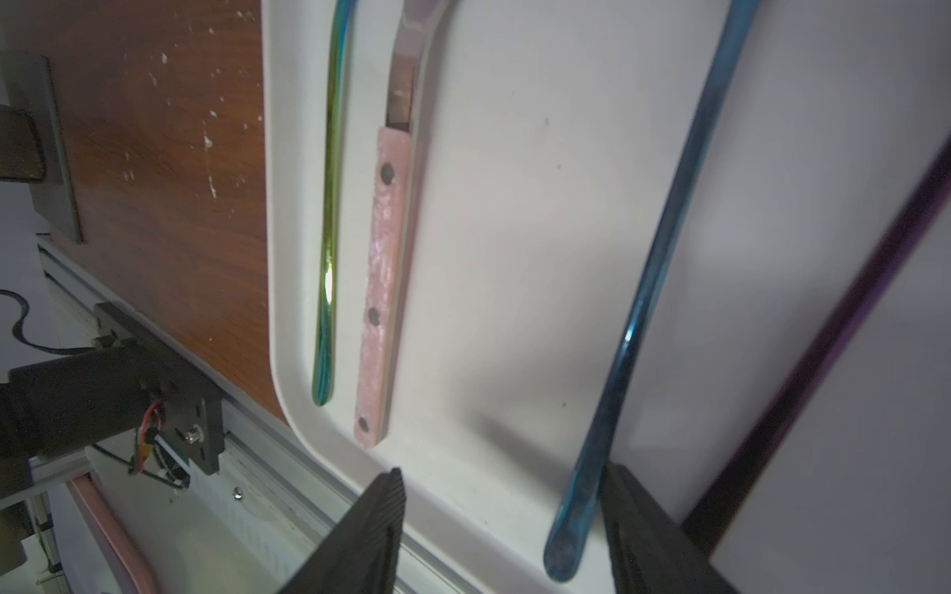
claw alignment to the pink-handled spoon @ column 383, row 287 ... 3.4 centimeters left / 4.1 centimeters up
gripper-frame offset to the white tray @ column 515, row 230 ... 0.9 centimeters right / 6.1 centimeters up / 3.2 centimeters forward
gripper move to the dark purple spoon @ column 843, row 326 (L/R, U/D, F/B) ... 7.2 centimeters right / 5.3 centimeters up / 0.5 centimeters back
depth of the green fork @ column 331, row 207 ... 12.7 centimeters
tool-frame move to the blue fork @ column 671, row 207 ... 4.1 centimeters right / 7.2 centimeters up / 1.1 centimeters forward
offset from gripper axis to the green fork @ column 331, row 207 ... 5.8 centimeters left / 6.0 centimeters up
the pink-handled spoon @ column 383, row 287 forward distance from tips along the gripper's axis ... 3.9 centimeters
